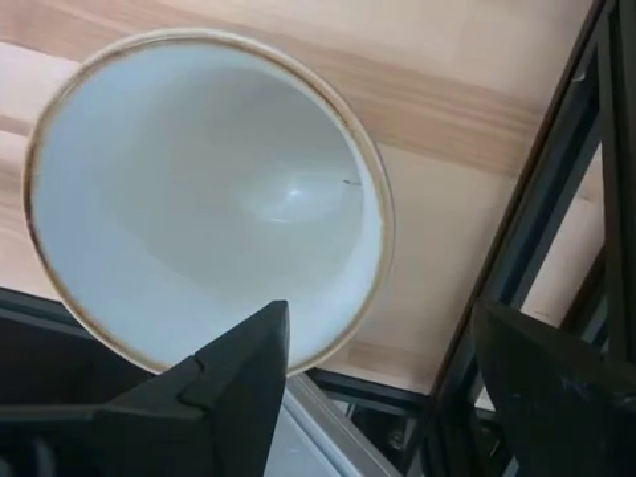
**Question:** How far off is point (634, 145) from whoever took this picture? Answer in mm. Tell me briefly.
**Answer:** The depth of point (634, 145) is 127 millimetres.

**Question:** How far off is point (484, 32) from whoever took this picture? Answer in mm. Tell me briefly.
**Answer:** The depth of point (484, 32) is 186 millimetres.

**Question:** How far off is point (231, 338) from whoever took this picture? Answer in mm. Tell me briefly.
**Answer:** The depth of point (231, 338) is 83 millimetres.

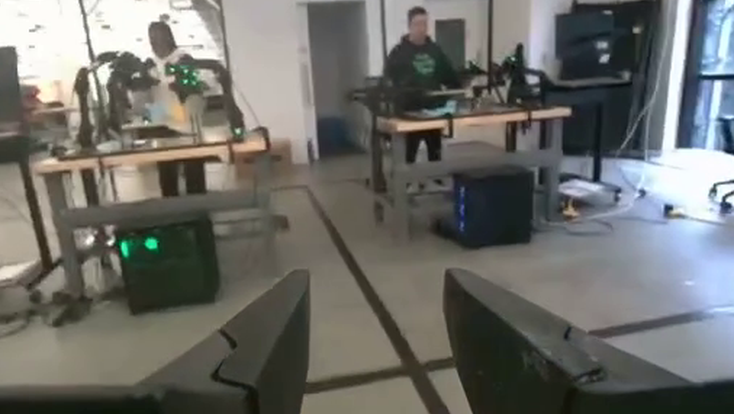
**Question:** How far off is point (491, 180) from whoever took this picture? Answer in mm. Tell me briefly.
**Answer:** The depth of point (491, 180) is 3018 millimetres.

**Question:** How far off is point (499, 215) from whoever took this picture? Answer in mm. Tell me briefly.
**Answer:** The depth of point (499, 215) is 3090 millimetres.

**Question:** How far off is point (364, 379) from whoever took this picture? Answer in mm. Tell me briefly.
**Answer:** The depth of point (364, 379) is 1871 millimetres.

